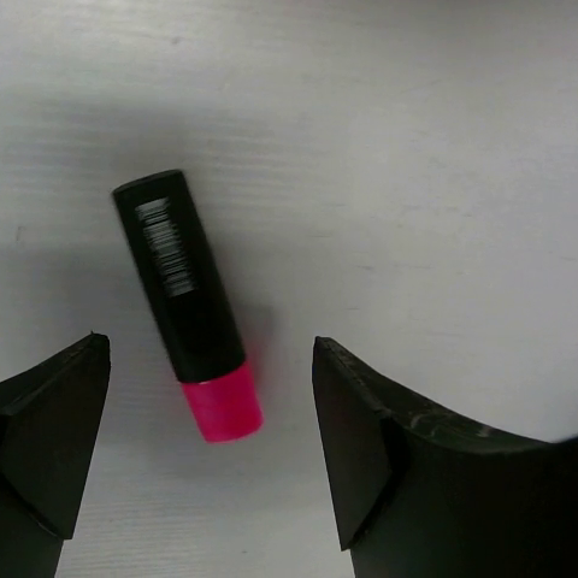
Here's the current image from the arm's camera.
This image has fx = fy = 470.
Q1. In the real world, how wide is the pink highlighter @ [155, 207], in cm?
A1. about 2.5 centimetres

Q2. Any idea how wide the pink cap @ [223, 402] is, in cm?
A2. about 2.5 centimetres

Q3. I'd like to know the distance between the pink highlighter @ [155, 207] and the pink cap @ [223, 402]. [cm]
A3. about 7.7 centimetres

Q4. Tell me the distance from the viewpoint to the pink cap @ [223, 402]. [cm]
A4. about 17.8 centimetres

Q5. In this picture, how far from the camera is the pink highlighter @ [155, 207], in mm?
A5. about 147 millimetres

